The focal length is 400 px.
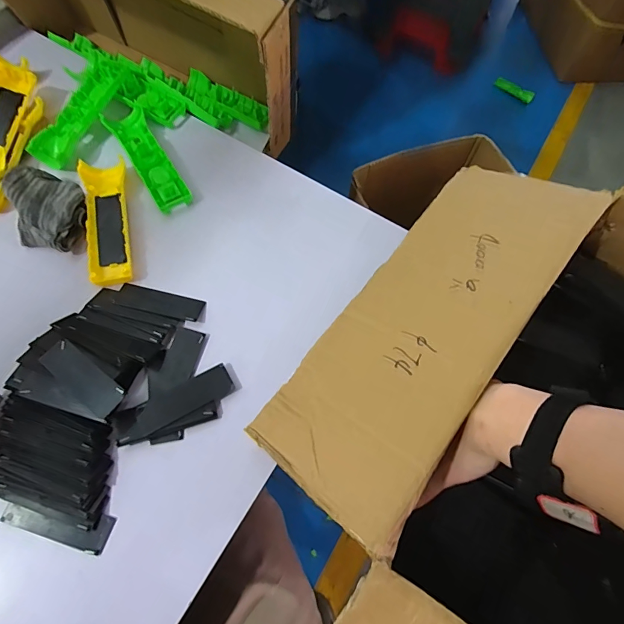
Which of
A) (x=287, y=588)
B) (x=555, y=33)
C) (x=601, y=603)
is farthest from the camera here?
(x=555, y=33)

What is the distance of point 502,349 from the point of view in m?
0.331

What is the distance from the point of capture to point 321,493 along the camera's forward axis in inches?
12.55

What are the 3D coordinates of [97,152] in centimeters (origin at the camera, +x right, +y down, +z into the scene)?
(-27.8, -20.8, 52.1)

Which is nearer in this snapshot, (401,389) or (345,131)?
(401,389)

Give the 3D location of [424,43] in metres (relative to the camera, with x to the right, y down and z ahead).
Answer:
(0.430, -1.028, 1.536)

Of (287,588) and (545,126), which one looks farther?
(545,126)

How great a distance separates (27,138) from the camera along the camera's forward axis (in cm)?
50.3

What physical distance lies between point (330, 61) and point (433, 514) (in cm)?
192.4

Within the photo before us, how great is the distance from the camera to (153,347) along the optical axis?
0.412 m

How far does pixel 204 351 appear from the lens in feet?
1.385

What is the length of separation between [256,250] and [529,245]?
290mm

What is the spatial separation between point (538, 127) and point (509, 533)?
1589mm

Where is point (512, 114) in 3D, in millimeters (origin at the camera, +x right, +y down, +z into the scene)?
(764, -753, 1530)

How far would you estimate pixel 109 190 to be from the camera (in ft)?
1.592

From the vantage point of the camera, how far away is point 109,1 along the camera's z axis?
1.875ft

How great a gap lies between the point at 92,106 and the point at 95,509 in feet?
1.521

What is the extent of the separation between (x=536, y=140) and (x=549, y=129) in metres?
0.066

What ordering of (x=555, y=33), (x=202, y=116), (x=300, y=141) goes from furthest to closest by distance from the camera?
1. (x=555, y=33)
2. (x=300, y=141)
3. (x=202, y=116)

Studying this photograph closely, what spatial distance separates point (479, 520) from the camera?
36.2 cm

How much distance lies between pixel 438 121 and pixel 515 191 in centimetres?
132.4

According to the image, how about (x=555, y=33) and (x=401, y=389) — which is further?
(x=555, y=33)

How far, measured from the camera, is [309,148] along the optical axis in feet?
4.726
